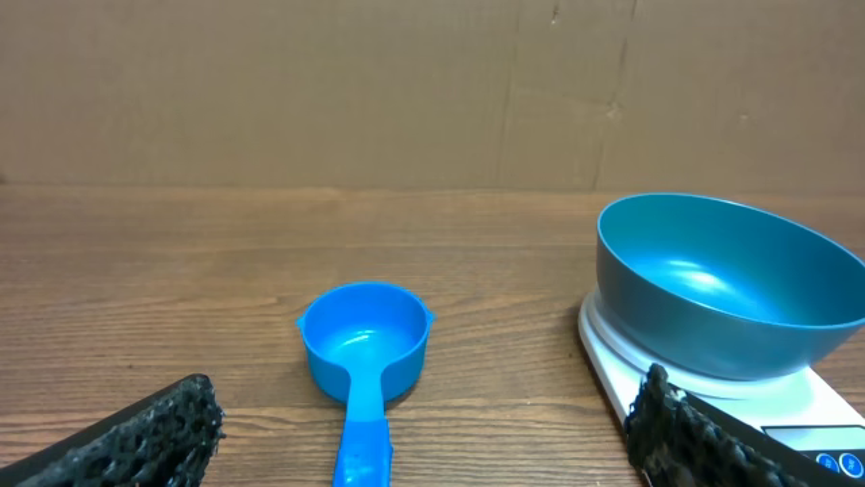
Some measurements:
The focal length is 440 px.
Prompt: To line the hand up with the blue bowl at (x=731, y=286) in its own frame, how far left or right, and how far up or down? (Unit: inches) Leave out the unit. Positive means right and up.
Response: [9.6, -4.5]

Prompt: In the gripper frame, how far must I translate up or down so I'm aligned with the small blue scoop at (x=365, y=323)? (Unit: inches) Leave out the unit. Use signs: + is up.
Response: -5.3

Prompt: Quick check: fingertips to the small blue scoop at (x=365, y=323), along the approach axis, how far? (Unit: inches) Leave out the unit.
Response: 8.3

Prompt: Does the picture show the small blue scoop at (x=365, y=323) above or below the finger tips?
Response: above

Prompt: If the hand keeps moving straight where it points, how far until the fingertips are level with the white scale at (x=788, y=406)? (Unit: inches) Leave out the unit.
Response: 5.4

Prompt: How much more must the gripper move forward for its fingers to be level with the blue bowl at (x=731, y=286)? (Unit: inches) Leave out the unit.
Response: 9.3

